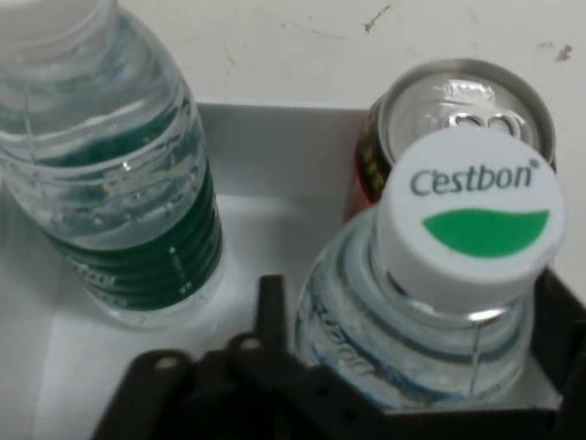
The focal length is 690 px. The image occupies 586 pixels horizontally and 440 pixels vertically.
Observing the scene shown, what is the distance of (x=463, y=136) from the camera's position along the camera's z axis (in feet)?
0.415

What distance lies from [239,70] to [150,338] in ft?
0.500

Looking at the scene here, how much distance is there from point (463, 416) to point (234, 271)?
204mm

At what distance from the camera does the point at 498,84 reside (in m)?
0.216

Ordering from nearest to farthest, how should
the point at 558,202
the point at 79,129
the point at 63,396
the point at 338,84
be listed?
the point at 558,202 → the point at 79,129 → the point at 63,396 → the point at 338,84

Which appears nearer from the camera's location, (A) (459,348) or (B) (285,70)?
(A) (459,348)

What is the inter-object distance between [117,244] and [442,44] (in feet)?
0.778

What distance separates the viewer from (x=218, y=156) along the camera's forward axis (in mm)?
296

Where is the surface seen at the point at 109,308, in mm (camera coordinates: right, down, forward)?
(-73, 35, 276)

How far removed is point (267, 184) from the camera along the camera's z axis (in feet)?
1.041

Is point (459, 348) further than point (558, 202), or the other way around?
point (459, 348)

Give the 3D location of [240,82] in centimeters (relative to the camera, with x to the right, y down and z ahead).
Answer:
(-2.8, -7.3, 36.6)

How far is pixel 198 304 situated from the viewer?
291mm

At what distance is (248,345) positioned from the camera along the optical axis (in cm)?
14.4

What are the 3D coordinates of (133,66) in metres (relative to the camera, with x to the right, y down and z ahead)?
(-0.041, -0.039, 0.176)

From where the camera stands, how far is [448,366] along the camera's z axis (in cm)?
15.1

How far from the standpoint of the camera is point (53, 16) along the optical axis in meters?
0.146

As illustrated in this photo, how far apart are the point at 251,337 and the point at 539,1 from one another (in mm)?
321

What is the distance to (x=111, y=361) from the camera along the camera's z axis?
295 mm

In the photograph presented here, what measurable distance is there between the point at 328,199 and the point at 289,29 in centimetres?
11.1

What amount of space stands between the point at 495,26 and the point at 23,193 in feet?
0.928

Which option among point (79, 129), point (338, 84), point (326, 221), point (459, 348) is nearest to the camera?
point (459, 348)

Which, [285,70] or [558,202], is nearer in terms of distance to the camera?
[558,202]
